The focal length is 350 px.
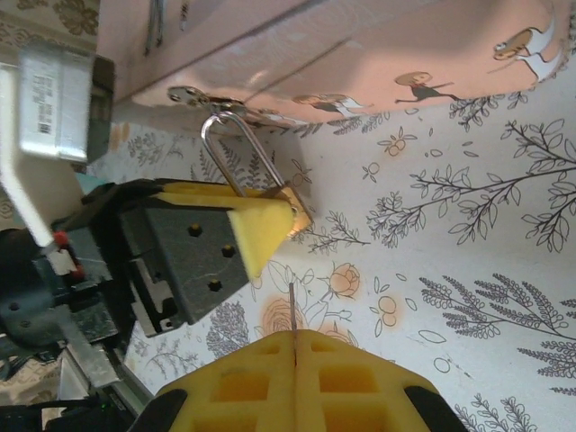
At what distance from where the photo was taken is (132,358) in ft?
1.25

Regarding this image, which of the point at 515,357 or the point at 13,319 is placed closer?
the point at 515,357

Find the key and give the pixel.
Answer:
[292, 308]

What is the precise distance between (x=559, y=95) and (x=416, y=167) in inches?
2.15

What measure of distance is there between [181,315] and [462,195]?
13.2cm

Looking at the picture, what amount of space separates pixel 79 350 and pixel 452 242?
0.15 metres

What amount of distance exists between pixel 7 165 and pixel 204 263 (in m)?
0.08

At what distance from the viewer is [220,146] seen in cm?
27.2

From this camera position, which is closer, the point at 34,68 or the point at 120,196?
the point at 34,68

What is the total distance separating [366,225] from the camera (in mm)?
170

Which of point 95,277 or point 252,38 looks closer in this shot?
point 252,38

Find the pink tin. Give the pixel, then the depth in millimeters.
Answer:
[378, 55], 110 millimeters

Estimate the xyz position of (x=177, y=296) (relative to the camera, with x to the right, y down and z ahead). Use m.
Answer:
(-0.051, 0.036, 0.157)

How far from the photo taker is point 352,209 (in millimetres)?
177

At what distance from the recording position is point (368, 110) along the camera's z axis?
16.3cm

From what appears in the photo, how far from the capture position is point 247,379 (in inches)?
2.84

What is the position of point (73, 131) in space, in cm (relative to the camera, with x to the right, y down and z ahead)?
(-7.8, -3.0, 12.5)

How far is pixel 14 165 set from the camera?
0.12m

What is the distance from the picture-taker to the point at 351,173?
0.18 metres
